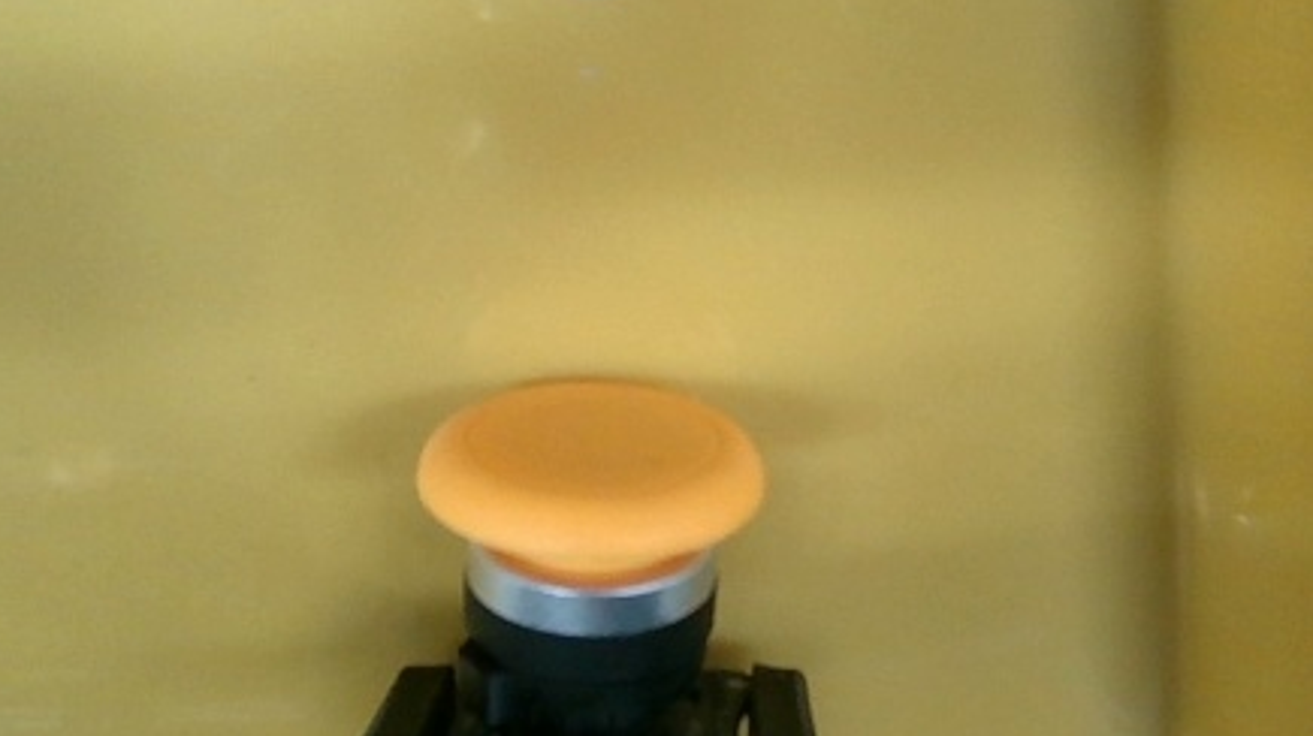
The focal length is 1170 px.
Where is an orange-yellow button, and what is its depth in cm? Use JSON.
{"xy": [593, 481], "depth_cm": 13.0}
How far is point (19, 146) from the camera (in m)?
0.14
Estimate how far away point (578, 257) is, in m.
0.15
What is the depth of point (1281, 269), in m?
0.14
